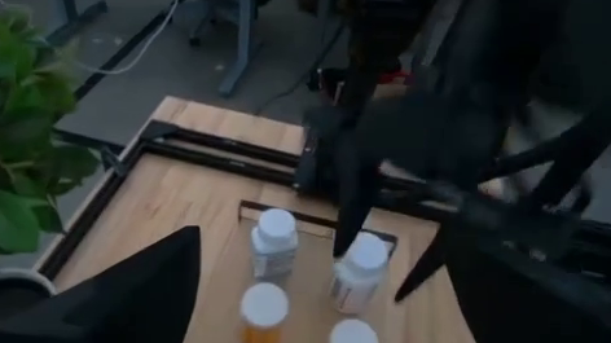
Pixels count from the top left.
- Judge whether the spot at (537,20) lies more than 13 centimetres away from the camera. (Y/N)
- Y
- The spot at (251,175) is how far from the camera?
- about 81.5 centimetres
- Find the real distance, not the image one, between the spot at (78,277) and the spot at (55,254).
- about 5.3 centimetres
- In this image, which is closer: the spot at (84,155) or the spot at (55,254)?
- the spot at (84,155)
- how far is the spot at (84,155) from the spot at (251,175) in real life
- about 52.8 centimetres
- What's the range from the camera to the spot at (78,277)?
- about 61.3 centimetres
